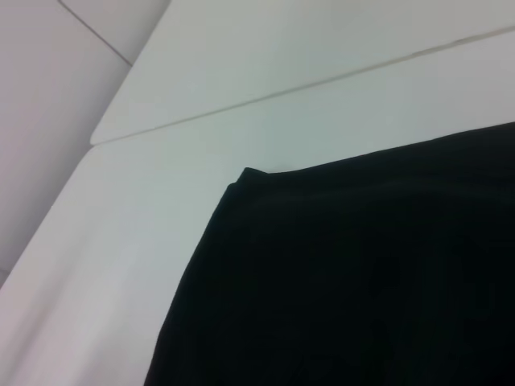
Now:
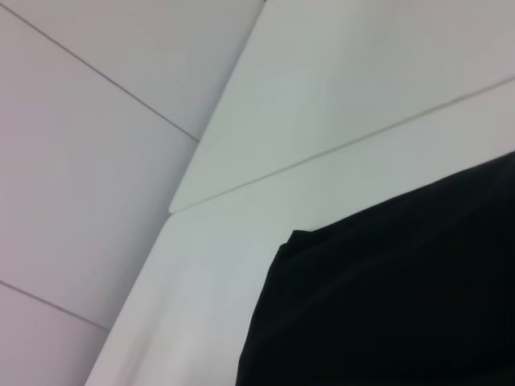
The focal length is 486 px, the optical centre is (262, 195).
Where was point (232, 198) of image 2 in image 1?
[168, 134]
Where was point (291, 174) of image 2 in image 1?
[243, 113]
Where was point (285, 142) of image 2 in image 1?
[237, 76]
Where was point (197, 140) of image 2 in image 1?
[130, 64]
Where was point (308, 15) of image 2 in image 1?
out of view
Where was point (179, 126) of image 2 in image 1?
[110, 45]
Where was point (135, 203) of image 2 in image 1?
[50, 128]
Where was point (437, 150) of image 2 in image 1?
[429, 100]
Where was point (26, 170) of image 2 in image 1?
out of view
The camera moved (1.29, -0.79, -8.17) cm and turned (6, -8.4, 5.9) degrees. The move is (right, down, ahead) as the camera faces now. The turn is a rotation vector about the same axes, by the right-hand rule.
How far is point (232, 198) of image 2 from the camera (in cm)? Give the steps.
In image 1: (168, 134)
Lens distortion: small
Corrected for the turn = (168, 134) rotated by (-6, 8.4, -5.9) degrees = (238, 192)
Shift in x = 238 − 232 = 6 px, too small to triangulate
Depth by eye ≈ 68.6 cm
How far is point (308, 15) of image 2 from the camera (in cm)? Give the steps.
In image 1: out of view, so can't triangulate
Depth by eye ≈ 86.4 cm
